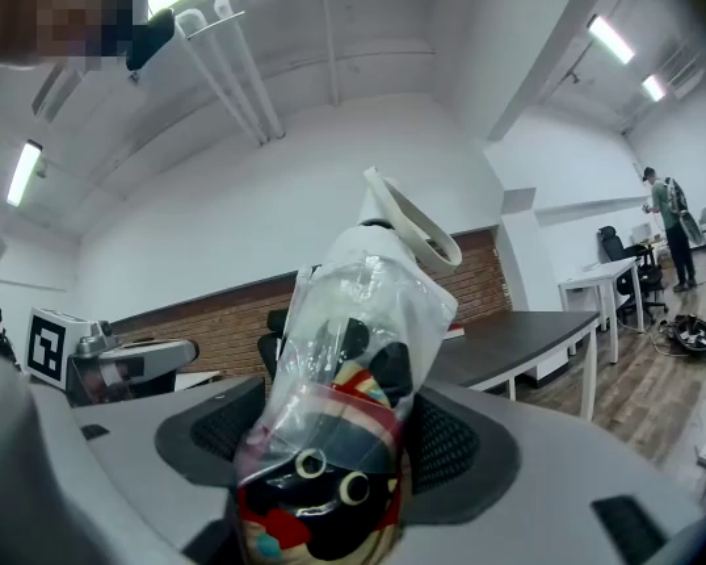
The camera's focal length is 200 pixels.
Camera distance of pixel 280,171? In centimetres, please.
Roughly 155.3cm

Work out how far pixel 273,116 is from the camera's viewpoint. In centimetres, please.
Roughly 139.1cm

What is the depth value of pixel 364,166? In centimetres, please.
Roughly 155.1cm

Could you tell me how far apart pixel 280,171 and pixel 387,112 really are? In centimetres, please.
Roughly 125.1cm

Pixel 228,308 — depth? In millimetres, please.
Roughly 1541mm

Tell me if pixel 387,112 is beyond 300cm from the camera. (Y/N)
N

